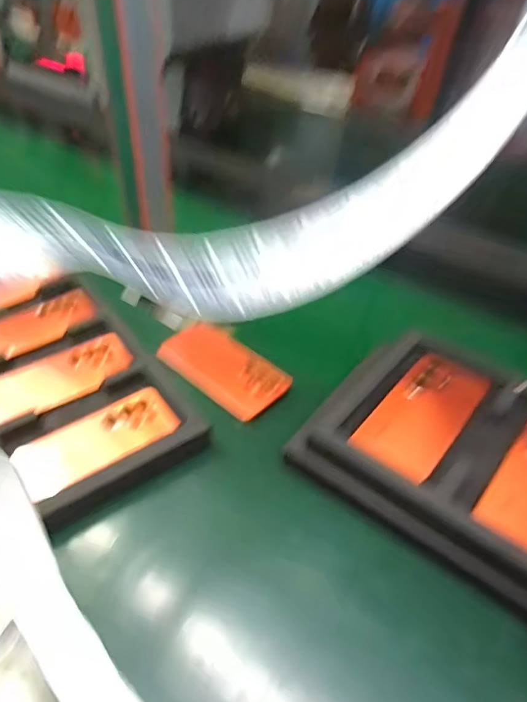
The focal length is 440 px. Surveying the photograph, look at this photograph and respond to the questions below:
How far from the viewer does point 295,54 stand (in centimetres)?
191.4

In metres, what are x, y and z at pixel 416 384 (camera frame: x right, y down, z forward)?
(0.166, 0.044, 0.514)

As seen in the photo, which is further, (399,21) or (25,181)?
(25,181)

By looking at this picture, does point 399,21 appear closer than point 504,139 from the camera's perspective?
No

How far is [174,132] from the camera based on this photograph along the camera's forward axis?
1252 millimetres

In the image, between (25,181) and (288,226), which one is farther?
(25,181)

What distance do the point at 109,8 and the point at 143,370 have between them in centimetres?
34.1

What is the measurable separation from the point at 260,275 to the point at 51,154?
1880mm

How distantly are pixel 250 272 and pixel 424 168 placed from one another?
0.14 metres

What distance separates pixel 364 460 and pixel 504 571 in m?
0.14

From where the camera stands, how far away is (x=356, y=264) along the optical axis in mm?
327

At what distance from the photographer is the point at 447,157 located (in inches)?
12.97

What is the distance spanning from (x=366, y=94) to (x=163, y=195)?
3.557 feet

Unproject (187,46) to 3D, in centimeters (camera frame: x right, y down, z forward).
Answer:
(-19.4, -71.5, 119.4)

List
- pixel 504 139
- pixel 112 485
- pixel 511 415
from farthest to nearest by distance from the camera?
pixel 511 415 → pixel 112 485 → pixel 504 139

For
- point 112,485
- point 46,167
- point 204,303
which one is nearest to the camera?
point 204,303

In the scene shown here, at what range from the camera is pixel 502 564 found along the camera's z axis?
0.37 meters

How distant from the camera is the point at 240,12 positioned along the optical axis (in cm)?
122.5

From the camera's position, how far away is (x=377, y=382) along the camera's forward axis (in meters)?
0.49

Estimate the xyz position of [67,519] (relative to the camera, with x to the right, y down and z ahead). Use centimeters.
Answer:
(-19.2, 16.6, 39.3)

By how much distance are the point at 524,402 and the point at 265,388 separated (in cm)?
27.2

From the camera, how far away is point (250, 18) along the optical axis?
1.24 metres

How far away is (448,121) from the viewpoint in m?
0.33
